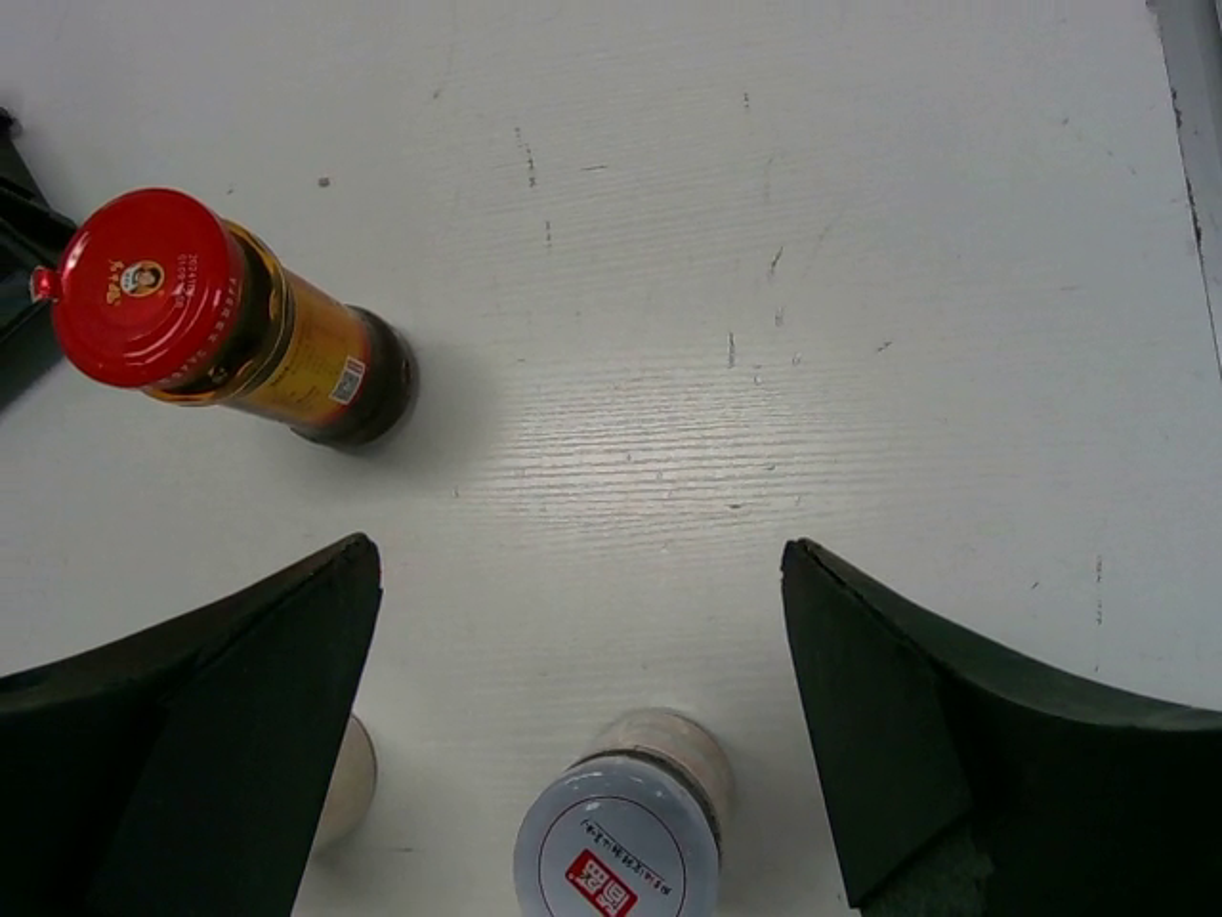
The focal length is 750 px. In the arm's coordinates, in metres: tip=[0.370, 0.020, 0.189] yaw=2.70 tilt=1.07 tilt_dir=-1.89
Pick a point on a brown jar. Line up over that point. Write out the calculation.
Brown jar: at (621, 841)
Spot straight below the gripper: (685, 578)
Error right in the picture: about -0.009 m
Error up in the picture: about -0.079 m
Picture right, in the arm's axes = (cos(yaw), sin(yaw)) = (cos(2.70), sin(2.70)) = (-0.904, 0.427)
Picture up, in the arm's axes = (-sin(yaw), cos(yaw)) = (-0.427, -0.904)
Move = error right * picture right + error up * picture up = -0.009 * (-0.904, 0.427) + (-0.079) * (-0.427, -0.904) = (0.042, 0.068) m
Goal = tip + move = (0.370, 0.020) + (0.042, 0.068) = (0.412, 0.088) m
Length of the move = sqrt(0.042^2 + 0.068^2) = 0.080 m
Already lined up (within 0.02 m)? 0.080 >= 0.02, so no
